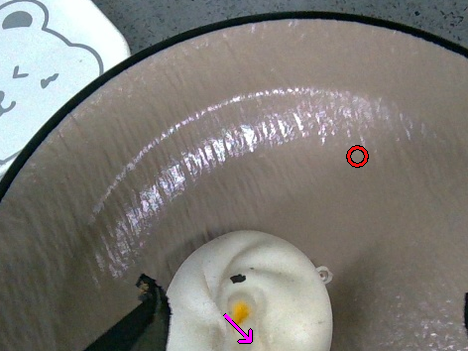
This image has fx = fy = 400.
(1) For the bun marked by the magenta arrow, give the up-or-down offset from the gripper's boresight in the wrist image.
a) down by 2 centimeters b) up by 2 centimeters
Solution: a
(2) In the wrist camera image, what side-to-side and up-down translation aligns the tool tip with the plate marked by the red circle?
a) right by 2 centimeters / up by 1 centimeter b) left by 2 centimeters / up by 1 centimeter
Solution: a
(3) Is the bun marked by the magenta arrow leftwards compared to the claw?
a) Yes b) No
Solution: a
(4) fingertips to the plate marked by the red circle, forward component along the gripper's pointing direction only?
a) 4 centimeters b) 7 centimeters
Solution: b
